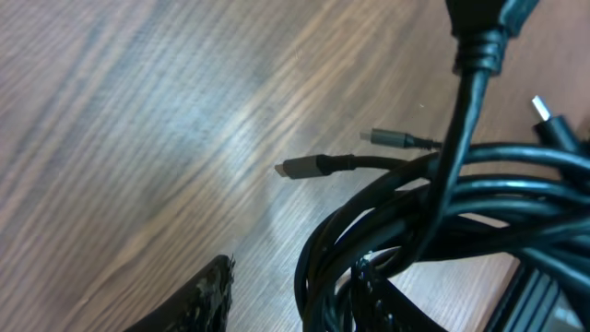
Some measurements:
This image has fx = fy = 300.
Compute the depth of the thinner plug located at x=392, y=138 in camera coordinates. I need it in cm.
30.2
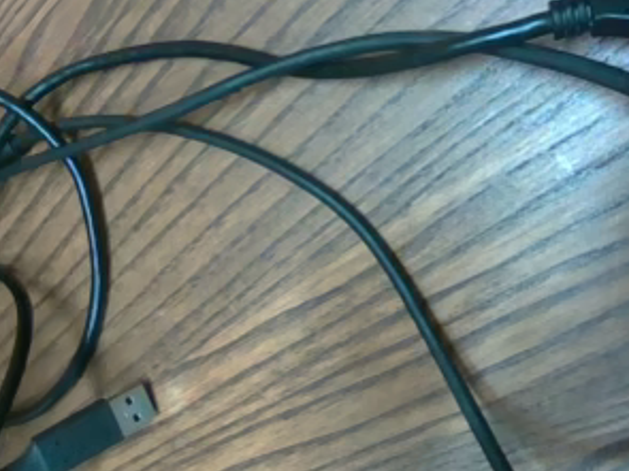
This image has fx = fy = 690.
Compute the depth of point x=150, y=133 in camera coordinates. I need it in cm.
21.0
